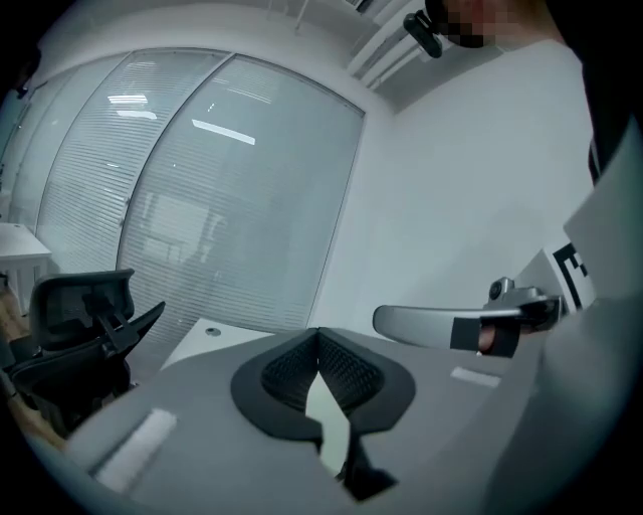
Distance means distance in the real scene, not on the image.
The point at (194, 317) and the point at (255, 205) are 601 mm apart.
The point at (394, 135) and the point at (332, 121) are 539 mm apart.
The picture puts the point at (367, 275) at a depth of 860 mm.
